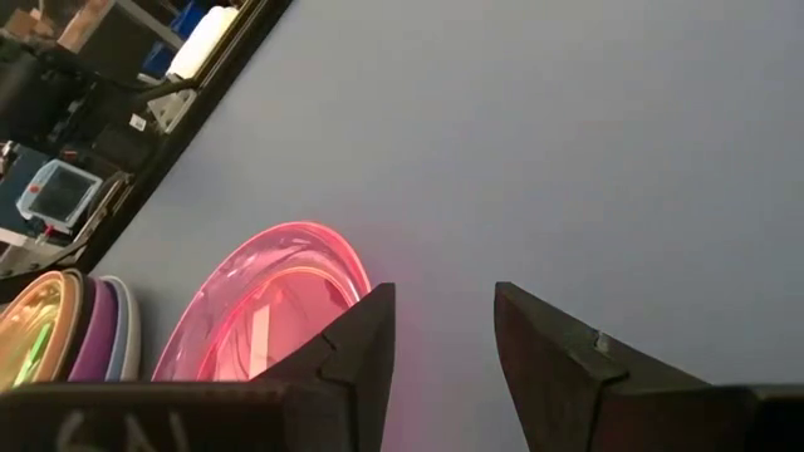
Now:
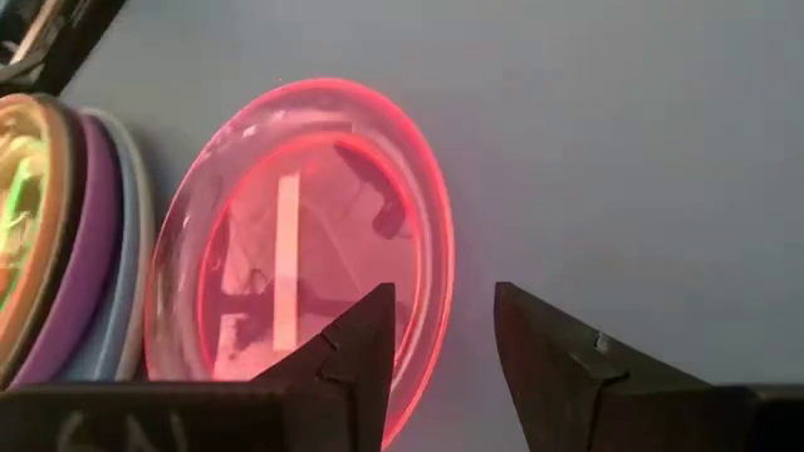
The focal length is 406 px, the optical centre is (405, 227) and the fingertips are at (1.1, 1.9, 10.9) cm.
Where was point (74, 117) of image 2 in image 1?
[91, 283]
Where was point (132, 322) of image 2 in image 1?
out of view
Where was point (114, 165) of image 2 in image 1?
[113, 318]
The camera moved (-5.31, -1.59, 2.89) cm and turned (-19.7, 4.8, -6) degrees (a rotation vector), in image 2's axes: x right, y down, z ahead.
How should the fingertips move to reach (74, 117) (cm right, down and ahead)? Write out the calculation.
In image 1: (91, 283)
Lens distortion: small
Without the rotation = (91, 283) rotated by (19.7, -4.8, 6) degrees = (26, 102)
Shift in x = 26 - 74 = -48 px
Pixels from centre = 26 - 405 = -379 px
Depth = (focal length * move right - pixels from centre * move ahead) / shift = (406 * (-5.31) - (-379) * 2.89) / (-48) = (-2155.86 - (-1095.31)) / (-48) = -1060.55 / (-48) = 22.1 cm
Right of the camera ~ -18.2 cm
Down from the camera ~ -6.1 cm
Offset = (right, down, depth) - fingertips = (-18.2, -6.1, 22.1) - (1.1, 1.9, 10.9) = (-19.3, -8.0, 11.2) cm
Between the fingers? no
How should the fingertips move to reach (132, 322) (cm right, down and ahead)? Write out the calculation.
In image 1: out of view, so can't triangulate
Depth ~ 17.9 cm
Right of the camera ~ -12.2 cm
Down from the camera ~ 4.2 cm
Offset = (right, down, depth) - fingertips = (-12.2, 4.2, 17.9) - (1.1, 1.9, 10.9) = (-13.3, 2.3, 7.0) cm
Between the fingers? no
